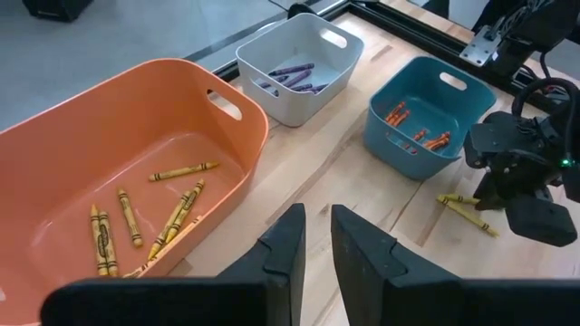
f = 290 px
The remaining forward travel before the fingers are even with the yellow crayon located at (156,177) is 261 millimetres.
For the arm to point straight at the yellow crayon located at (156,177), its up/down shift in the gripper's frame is 90 millimetres down.
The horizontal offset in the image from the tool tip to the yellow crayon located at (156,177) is 191 millimetres left.
